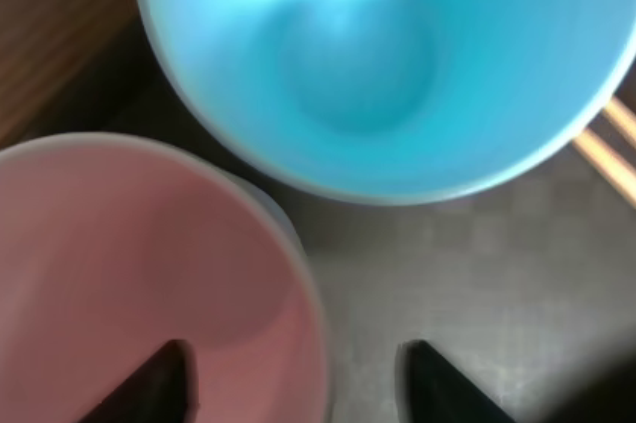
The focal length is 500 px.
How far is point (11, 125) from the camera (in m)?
0.17
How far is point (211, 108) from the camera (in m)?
0.08
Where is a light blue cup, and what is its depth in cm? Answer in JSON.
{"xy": [395, 56], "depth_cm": 15.3}
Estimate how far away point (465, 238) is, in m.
0.16
